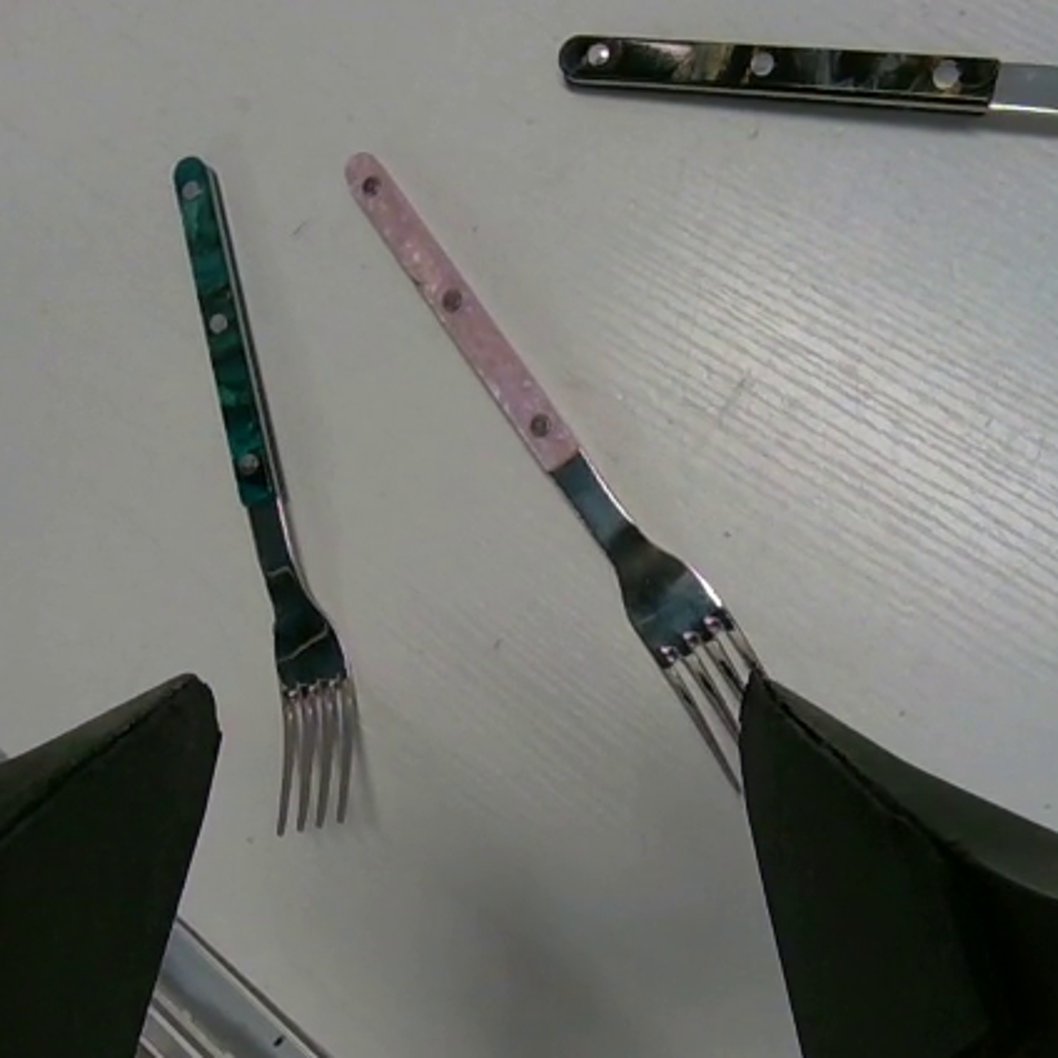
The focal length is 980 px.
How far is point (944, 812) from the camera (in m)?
0.09
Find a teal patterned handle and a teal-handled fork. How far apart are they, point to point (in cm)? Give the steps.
Teal patterned handle: pixel (243, 402), depth: about 30.1 cm
Teal-handled fork: pixel (313, 677), depth: about 29.9 cm
Gap across the image: about 8.7 cm
Depth gap = 30.1 - 29.9 = 0.2 cm
Straight-line distance = sqrt(gap across the image^2 + depth gap^2) = sqrt(8.7^2 + 0.2^2) = 8.7 cm
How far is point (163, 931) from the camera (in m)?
0.13
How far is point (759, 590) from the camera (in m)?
0.27
